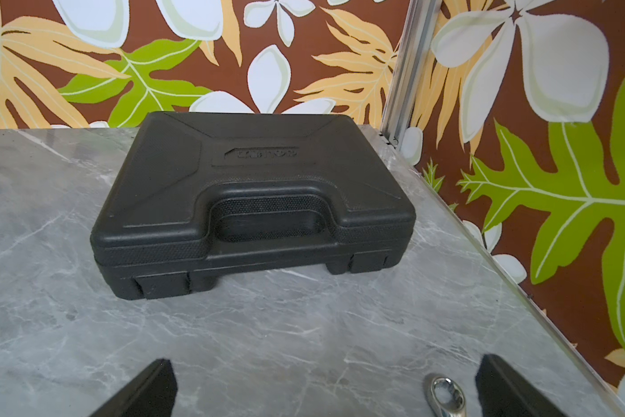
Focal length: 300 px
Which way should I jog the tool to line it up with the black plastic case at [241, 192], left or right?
Confirmed: left.
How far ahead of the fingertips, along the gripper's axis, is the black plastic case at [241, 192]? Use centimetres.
Still 15.2 cm.
